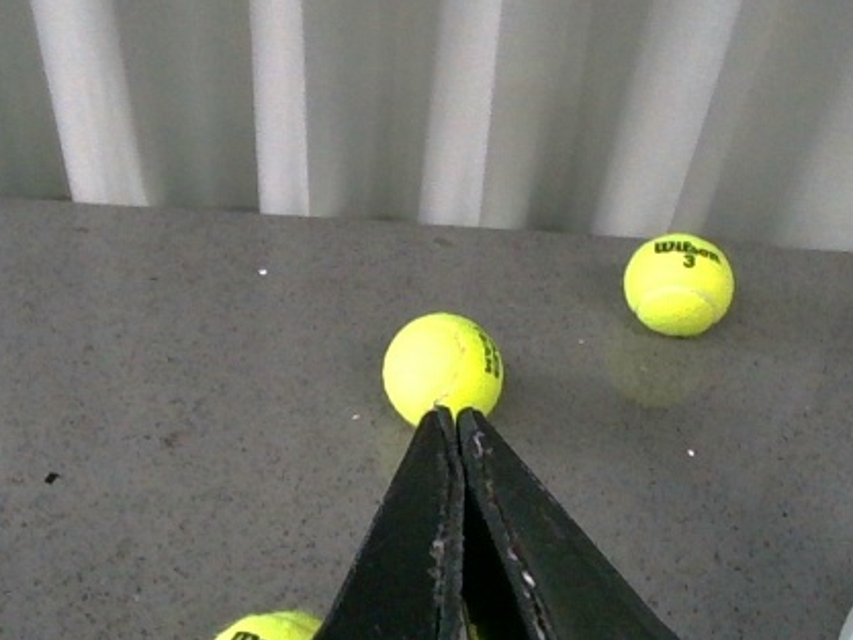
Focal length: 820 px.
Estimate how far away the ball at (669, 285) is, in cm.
51.2
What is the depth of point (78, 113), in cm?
63.0
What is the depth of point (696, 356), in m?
0.542
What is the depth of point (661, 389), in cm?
51.4
